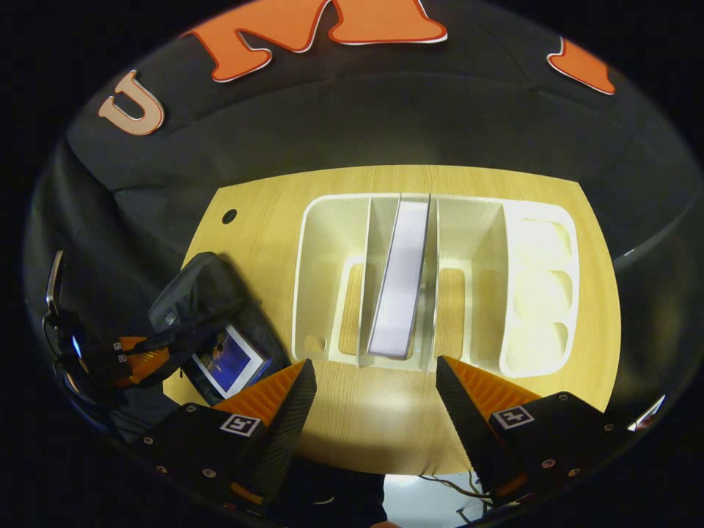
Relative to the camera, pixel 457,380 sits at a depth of 10.1 cm.
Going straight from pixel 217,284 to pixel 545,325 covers 56.5 cm.
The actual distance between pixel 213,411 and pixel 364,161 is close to 59.0 cm.
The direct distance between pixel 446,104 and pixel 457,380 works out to 41.5 cm.
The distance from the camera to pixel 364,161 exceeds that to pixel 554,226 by 33.0 cm.
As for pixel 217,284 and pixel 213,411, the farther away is pixel 217,284.
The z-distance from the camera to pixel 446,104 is 27.4 cm.
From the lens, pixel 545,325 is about 18.6 cm away.
